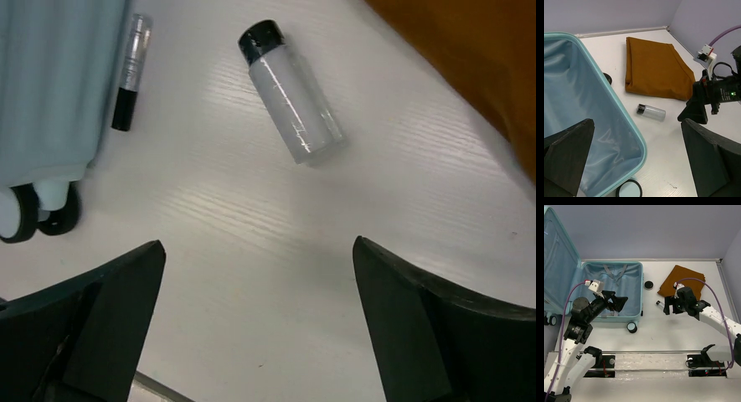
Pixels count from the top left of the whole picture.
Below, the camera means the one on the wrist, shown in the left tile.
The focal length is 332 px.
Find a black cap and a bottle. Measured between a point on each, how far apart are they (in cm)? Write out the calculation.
Black cap: pixel (262, 40), depth ≈ 20.8 cm
Bottle: pixel (294, 101), depth ≈ 21.3 cm
Gap across the image ≈ 4.2 cm
Depth gap = 21.3 - 20.8 = 0.5 cm
Distance = √(gap across the image² + depth gap²) = √(4.2² + 0.5²) = 4.2 cm
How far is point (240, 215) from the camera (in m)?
0.261
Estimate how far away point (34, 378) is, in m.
0.068
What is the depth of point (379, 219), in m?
0.232
